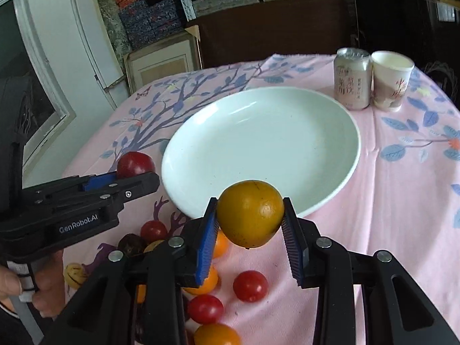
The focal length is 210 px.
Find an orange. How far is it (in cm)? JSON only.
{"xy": [250, 209], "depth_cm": 9.9}
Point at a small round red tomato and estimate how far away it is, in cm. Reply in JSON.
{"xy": [250, 285], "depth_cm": 14.0}
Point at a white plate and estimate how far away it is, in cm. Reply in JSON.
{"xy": [295, 139], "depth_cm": 27.8}
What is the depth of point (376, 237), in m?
0.159
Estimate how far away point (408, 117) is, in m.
0.254
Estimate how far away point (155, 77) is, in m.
1.194
